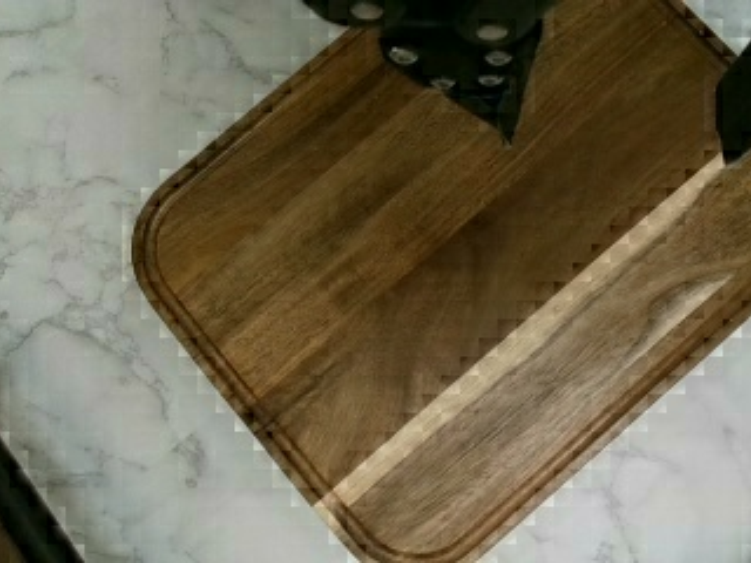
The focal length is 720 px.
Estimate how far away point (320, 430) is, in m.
0.449
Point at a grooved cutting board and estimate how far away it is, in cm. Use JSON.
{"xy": [440, 296], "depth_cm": 45.8}
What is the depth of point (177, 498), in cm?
46.0
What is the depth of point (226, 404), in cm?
46.6
